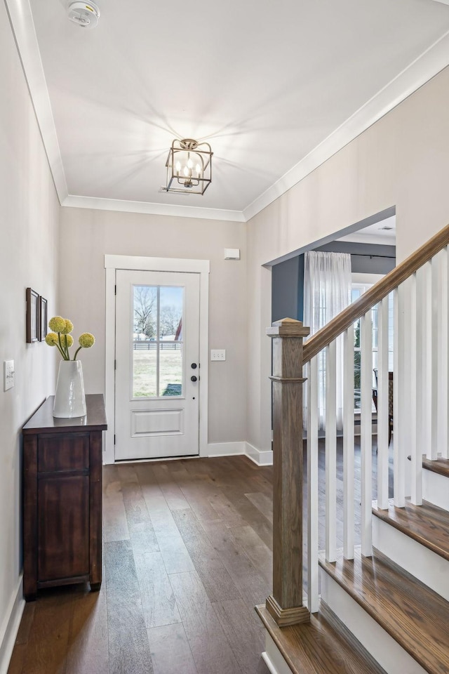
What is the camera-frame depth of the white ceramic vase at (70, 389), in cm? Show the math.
Edge pixels: (70, 360), (69, 419)
Physical size across the view ≈ 33.2 cm
Size in pixels = √((70 - 69)² + (419 - 360)²) = 59 px
Focal length ≈ 450 px
Distance = focal length × physical size / size in pixels = 450 × 33.2 / 59 = 253.2 cm
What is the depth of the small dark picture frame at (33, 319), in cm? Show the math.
Edge pixels: (31, 288), (31, 343)
Physical size across the view ≈ 32.0 cm
Size in pixels = 343 - 288 = 55 px
Distance = focal length × physical size / size in pixels = 450 × 32.0 / 55 = 261.8 cm
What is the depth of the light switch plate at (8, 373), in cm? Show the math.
Edge pixels: (9, 359), (9, 390)
Physical size across the view ≈ 13.0 cm
Size in pixels = 390 - 359 = 31 px
Distance = focal length × physical size / size in pixels = 450 × 13.0 / 31 = 188.7 cm
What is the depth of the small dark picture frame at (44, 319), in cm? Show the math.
Edge pixels: (44, 297), (43, 341)
Physical size across the view ≈ 30.3 cm
Size in pixels = √((44 - 43)² + (341 - 297)²) = 44 px
Distance = focal length × physical size / size in pixels = 450 × 30.3 / 44 = 309.9 cm
